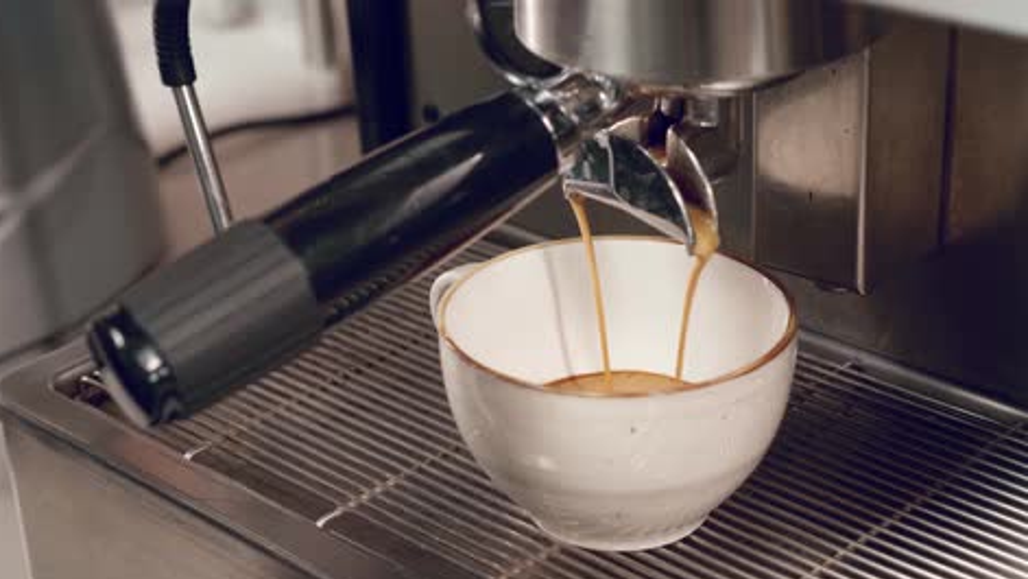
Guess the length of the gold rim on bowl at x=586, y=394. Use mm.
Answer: close to 96mm
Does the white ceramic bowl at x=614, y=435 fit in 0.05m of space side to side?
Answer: no
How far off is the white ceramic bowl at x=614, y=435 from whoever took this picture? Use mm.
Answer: Estimated at 761mm.
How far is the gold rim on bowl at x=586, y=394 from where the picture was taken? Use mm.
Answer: About 761mm from the camera.
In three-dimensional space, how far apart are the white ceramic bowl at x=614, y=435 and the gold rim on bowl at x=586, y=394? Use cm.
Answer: My estimate is 1.3cm.
